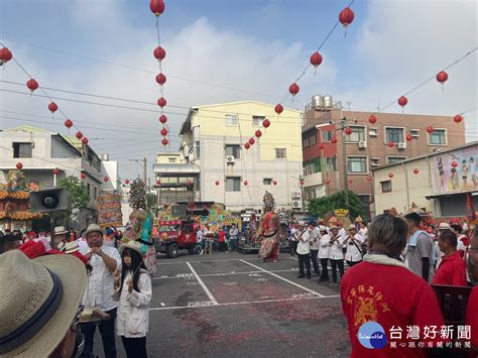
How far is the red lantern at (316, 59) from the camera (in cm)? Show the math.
Edge pixels: (316, 51), (316, 67)
Physical span ≈ 37.0 cm
Span in the image = 67 - 51 = 16 px
Focal length ≈ 360 px
Distance from the camera = focal length × physical span / span in the image = 360 × 37.0 / 16 = 832.5 cm
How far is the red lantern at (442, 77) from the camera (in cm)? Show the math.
Edge pixels: (446, 72), (437, 82)
Physical span ≈ 35.8 cm
Span in the image = √((446 - 437)² + (82 - 72)²) = 13 px
Distance from the camera = focal length × physical span / span in the image = 360 × 35.8 / 13 = 991.4 cm
